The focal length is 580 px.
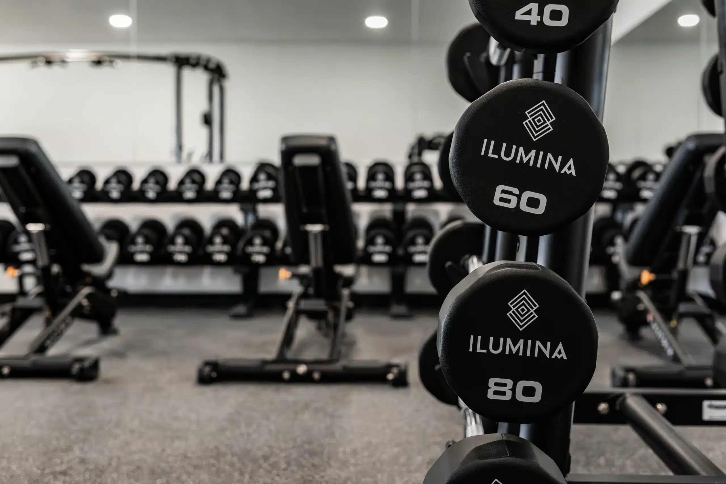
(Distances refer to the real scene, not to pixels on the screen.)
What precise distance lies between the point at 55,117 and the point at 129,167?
1.08 m

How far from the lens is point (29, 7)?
4.88 m

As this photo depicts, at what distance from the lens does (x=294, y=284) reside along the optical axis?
4242 millimetres

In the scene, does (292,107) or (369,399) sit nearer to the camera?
(369,399)

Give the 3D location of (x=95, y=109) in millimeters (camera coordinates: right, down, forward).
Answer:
(-2235, -1109, 4883)

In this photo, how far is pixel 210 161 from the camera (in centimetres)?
481

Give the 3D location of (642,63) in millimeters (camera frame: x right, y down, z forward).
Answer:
(2139, -1369, 4473)

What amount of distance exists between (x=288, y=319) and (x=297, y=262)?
31 centimetres

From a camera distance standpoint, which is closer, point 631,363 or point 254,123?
point 631,363

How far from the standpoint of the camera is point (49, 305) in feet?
8.75

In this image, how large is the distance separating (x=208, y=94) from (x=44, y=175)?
2.67 m

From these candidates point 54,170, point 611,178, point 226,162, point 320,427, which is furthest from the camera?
point 226,162

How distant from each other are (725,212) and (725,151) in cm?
16

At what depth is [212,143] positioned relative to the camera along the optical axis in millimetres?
4918

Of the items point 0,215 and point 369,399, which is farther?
point 0,215

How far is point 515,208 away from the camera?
29.7 inches

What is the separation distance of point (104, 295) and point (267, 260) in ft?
3.35

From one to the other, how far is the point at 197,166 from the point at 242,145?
2.35 feet

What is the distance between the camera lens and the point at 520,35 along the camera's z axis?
2.45ft

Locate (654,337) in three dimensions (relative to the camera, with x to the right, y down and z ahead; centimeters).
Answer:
(162, 53, 324)

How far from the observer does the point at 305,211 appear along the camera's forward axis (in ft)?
8.48

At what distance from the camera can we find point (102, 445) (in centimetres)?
169

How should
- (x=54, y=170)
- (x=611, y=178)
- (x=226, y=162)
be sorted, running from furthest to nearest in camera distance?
(x=226, y=162), (x=611, y=178), (x=54, y=170)
